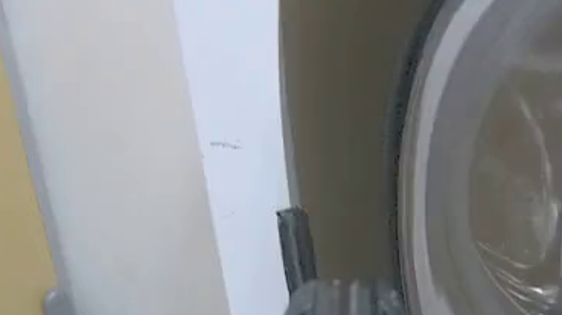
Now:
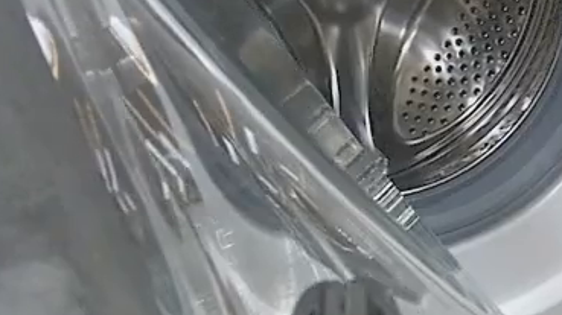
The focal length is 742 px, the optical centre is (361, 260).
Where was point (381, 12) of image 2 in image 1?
out of view
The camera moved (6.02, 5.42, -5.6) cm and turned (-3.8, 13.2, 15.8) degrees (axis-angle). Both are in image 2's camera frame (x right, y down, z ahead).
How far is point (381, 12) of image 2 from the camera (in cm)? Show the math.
Match in image 1: out of view, so can't triangulate
Depth ≈ 84.5 cm
